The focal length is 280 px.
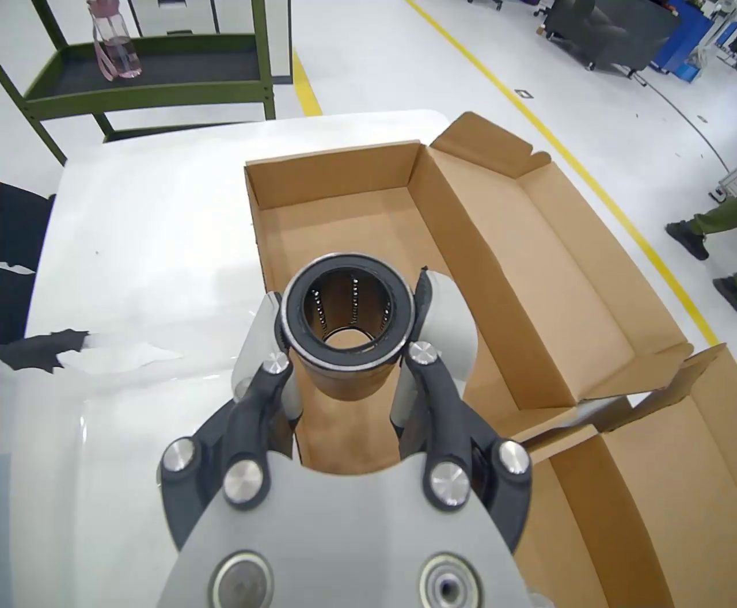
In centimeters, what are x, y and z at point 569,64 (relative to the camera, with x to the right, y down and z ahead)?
(192.4, -208.2, 232.4)

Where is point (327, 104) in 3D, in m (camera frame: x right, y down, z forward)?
(-0.188, -1.025, 1.488)

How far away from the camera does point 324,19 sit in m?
2.018

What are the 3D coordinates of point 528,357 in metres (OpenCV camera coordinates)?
(0.149, 0.060, 0.241)

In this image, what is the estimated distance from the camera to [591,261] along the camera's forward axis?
360 mm

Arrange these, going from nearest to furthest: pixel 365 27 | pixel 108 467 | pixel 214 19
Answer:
pixel 108 467 < pixel 214 19 < pixel 365 27

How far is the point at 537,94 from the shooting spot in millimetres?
1904

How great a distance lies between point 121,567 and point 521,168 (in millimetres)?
630

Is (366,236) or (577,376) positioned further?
(366,236)

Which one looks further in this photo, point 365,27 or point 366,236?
point 365,27

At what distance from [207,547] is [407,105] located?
192.6cm

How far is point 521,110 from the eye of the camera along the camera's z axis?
174.7 cm

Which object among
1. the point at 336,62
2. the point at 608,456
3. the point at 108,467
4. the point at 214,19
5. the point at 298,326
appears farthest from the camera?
the point at 336,62

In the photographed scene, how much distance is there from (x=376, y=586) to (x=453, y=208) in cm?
30.9

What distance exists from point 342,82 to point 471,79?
94.0 centimetres

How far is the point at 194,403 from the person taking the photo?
24.2 cm

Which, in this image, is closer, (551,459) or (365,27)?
(551,459)

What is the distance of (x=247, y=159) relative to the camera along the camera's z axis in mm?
383

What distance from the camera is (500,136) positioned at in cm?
34.7

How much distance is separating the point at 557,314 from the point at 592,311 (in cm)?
11.3

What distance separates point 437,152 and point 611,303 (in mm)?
296

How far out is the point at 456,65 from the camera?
191.9 cm

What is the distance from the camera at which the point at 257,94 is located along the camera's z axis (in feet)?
2.441
